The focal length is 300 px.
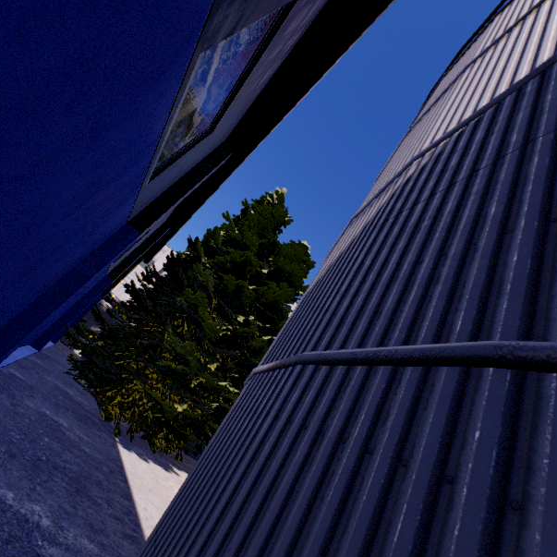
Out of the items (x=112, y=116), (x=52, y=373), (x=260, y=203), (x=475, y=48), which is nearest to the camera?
(x=112, y=116)

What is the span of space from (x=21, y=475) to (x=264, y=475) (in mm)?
4775

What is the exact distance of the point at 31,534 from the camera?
11.0 feet

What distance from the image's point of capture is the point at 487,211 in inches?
74.1

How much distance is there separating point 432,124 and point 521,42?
4.10 feet

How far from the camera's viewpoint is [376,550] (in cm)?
102

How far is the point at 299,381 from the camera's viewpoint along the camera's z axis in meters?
2.24

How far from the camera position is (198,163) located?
10535 millimetres

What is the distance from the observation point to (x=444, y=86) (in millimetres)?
6543

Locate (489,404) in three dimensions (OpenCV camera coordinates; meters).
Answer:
(0.76, 0.45, 1.07)

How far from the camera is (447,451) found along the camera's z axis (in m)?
1.06

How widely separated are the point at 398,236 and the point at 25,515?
17.7 ft

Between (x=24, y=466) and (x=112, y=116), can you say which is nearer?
(x=112, y=116)

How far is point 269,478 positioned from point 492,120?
355 cm

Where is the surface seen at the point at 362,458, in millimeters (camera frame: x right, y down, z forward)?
(376, 804, 1321)

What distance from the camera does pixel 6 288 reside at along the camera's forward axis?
4.98 m

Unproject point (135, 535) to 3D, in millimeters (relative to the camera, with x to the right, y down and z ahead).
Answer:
(-2386, 4282, 4878)

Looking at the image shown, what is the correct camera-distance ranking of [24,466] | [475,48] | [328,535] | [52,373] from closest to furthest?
[328,535] < [24,466] < [475,48] < [52,373]

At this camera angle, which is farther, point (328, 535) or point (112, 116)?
point (112, 116)

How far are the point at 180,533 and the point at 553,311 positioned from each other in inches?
108

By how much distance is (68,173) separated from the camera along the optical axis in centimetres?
345

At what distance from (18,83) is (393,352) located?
2.87 meters

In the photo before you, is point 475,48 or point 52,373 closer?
point 475,48
